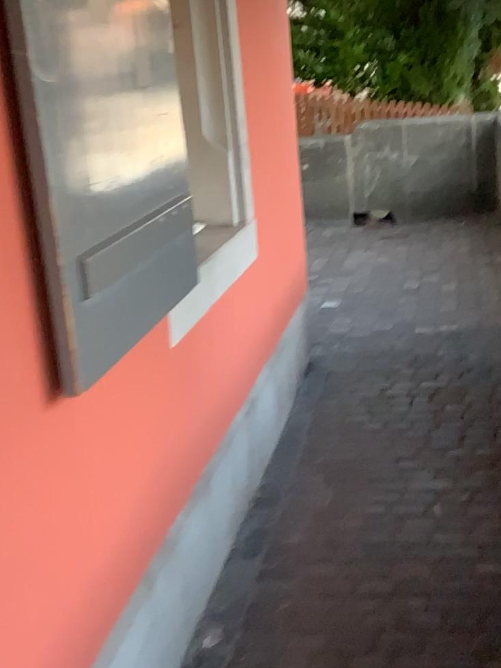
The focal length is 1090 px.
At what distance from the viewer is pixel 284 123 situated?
4533 mm

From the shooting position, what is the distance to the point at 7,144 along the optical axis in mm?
1674

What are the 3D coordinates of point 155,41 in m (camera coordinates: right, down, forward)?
(-0.21, -0.66, 2.44)

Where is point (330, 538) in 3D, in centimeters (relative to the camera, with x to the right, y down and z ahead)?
(23, 58, 308)

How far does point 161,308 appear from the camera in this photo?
90.7 inches

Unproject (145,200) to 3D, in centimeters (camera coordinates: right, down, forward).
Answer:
(-21, -27, 222)

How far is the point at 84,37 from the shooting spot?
192 centimetres

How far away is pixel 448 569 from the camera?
2.82m

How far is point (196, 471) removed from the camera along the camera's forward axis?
114 inches

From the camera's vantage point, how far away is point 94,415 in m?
2.07

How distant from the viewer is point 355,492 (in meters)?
3.37

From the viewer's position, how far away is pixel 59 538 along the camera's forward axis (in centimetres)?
187
